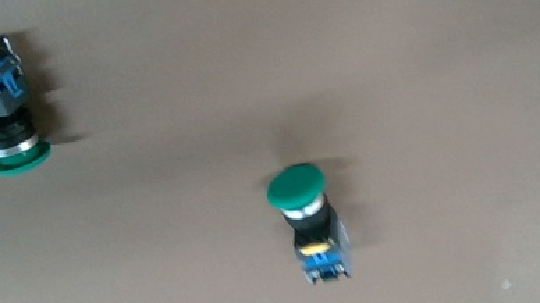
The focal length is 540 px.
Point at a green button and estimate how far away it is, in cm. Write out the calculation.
Position in the image: (298, 185)
Edge pixels: (269, 186), (324, 186)
Span in pixels = 324 - 269 = 55 px
Real span ≈ 3.6 cm
Distance = focal length × real span / span in pixels = 540 × 3.6 / 55 = 35.3 cm
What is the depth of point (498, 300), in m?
0.417
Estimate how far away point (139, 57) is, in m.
0.314
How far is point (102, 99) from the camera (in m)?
0.332
